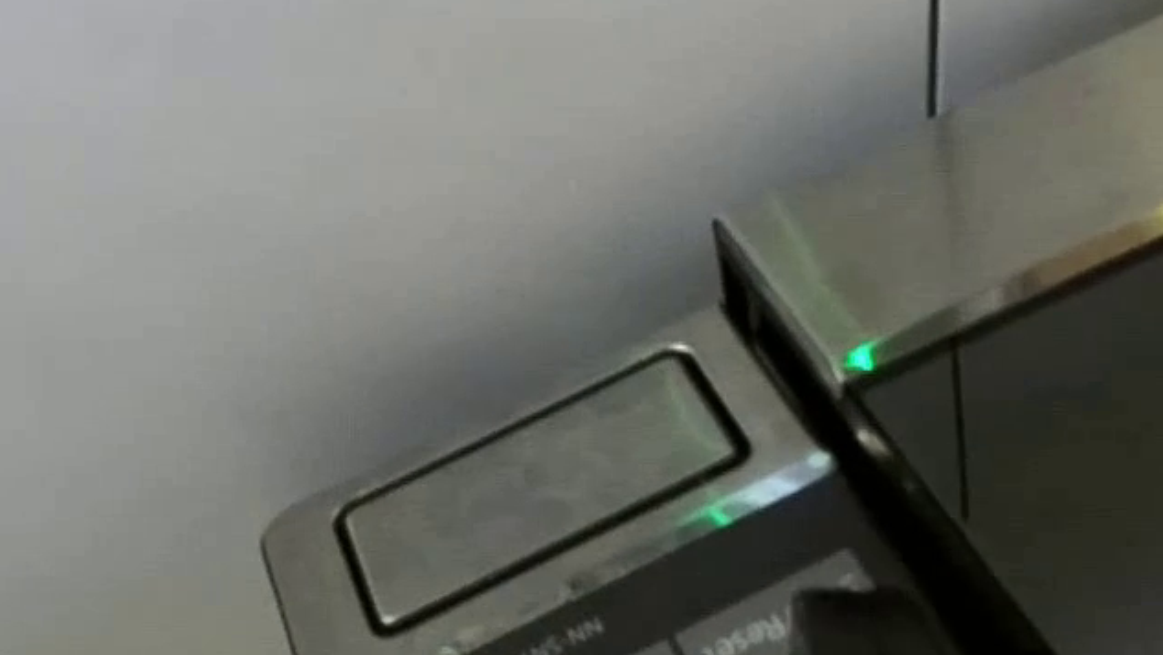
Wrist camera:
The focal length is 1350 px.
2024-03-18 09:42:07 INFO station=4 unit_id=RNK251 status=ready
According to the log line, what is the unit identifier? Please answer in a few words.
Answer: Unit identifier RNK251
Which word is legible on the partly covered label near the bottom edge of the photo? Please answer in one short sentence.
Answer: The legible word is "Reset".
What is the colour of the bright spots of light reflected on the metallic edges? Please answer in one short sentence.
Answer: The bright spots of light are green.
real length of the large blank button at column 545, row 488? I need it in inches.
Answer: 2.6 inches
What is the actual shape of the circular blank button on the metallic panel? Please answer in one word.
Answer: Rectangular
